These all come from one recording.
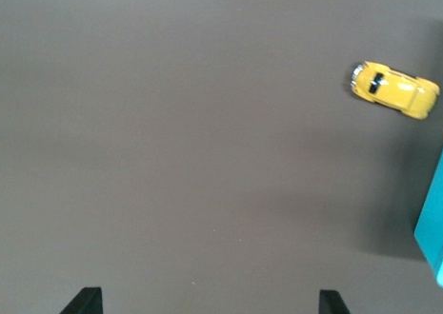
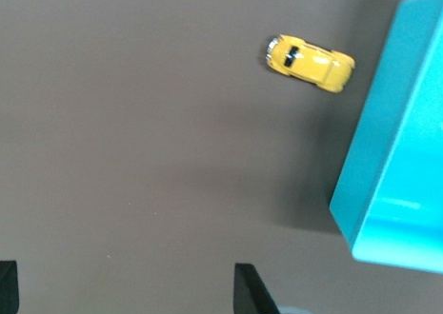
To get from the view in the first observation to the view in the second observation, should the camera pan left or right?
right
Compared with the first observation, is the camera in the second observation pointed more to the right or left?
right
